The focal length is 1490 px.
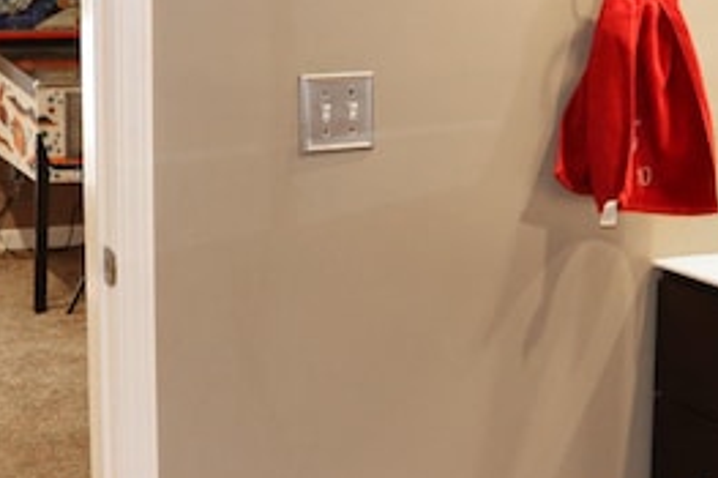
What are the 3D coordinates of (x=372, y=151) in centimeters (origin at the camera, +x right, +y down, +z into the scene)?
(2, -14, 236)

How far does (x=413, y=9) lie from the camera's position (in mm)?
2350

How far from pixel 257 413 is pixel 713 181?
2.71ft

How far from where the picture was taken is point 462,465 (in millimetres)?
2515

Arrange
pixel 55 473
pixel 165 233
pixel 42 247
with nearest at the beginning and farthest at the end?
pixel 165 233
pixel 55 473
pixel 42 247

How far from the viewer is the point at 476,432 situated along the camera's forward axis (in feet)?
8.26

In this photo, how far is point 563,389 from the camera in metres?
2.57

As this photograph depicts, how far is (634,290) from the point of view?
2598 mm

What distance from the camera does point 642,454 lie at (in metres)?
2.66

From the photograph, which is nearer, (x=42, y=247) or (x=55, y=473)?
(x=55, y=473)

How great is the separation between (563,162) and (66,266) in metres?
4.46

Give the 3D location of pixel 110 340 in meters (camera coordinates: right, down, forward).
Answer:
(-0.37, 0.15, 2.26)

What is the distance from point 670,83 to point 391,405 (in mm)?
695

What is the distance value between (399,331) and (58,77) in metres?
3.83

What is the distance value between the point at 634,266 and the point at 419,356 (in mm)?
432

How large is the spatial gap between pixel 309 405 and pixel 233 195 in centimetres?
37

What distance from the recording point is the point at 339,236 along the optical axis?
2.36 metres

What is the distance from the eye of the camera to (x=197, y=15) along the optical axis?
2.20m

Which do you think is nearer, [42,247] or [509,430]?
[509,430]

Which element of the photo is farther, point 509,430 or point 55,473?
point 55,473

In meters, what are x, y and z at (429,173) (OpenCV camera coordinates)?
(0.11, -0.11, 2.41)

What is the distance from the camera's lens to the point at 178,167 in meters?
2.22

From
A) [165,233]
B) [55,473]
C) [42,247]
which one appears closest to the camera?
[165,233]
